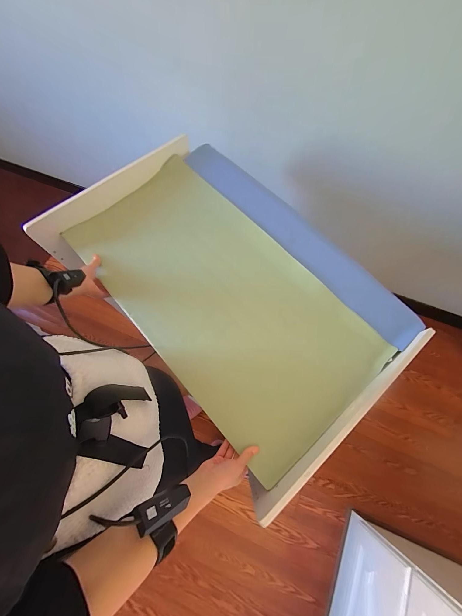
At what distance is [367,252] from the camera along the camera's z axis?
4.603 ft

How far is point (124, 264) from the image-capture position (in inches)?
25.99

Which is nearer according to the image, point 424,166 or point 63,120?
point 424,166

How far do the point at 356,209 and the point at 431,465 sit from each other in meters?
1.252

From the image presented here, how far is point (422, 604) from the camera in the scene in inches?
24.62

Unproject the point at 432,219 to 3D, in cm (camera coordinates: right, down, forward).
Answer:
(92.5, -40.0, 112.8)

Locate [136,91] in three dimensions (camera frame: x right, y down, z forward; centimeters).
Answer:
(-36.4, -82.3, 100.7)

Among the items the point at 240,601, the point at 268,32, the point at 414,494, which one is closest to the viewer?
the point at 268,32

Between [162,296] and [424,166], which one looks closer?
[162,296]

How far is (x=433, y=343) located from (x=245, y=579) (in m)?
1.379

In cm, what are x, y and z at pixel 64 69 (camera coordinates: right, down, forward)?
(-64.6, -91.7, 103.1)

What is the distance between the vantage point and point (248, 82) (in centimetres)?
60.9

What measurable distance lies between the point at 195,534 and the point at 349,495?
0.670m

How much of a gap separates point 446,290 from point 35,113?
7.313 feet

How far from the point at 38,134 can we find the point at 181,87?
2.897 feet

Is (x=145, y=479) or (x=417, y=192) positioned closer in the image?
(x=145, y=479)

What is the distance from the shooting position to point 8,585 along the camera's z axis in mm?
141

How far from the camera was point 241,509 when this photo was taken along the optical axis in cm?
98.5

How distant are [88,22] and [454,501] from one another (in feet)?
7.456

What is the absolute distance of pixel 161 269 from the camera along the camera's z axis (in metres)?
0.660

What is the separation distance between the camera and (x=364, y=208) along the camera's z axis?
1198 millimetres

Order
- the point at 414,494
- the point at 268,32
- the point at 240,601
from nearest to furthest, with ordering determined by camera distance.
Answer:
the point at 268,32 < the point at 240,601 < the point at 414,494

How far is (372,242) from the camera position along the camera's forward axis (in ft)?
4.398
